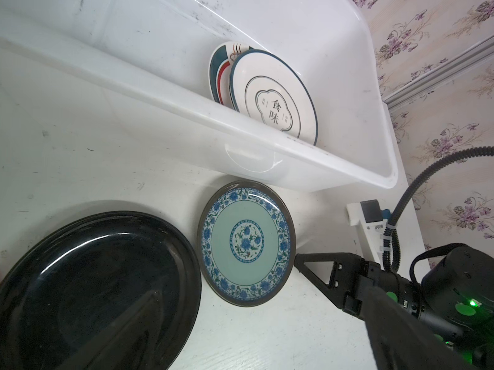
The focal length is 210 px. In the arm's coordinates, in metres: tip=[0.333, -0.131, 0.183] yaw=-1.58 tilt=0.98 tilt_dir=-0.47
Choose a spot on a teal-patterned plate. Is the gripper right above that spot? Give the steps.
Teal-patterned plate: pixel (245, 234)
Where the gripper would land: (179, 282)
Error right in the image ≈ 0.080 m
Error up in the image ≈ 0.055 m
Image right, in the arm's axes = (cos(yaw), sin(yaw)) = (cos(-1.58), sin(-1.58)) = (-0.009, -1.000)
Image up, in the arm's axes = (-sin(yaw), cos(yaw)) = (1.000, -0.009)
Move = error right × image right + error up × image up = 0.080 × (-0.009, -1.000) + 0.055 × (1.000, -0.009) = (0.054, -0.080) m
Target = tip + move = (0.333, -0.131) + (0.054, -0.080) = (0.387, -0.211) m
Length of the move = √(0.054² + (-0.080)²) = 0.097 m
Lined up (within 0.02 m)? 0.097 ≥ 0.02, so no
